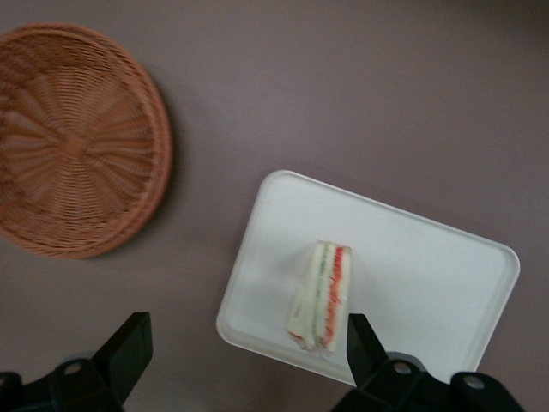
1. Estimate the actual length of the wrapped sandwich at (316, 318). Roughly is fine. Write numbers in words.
fifteen centimetres
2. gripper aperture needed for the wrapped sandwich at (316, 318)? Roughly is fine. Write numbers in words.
seven centimetres
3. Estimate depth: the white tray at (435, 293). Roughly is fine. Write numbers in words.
forty-seven centimetres
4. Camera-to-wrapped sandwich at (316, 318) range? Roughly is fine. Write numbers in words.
forty-four centimetres
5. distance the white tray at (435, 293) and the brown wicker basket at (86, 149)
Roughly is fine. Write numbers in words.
fifty-three centimetres
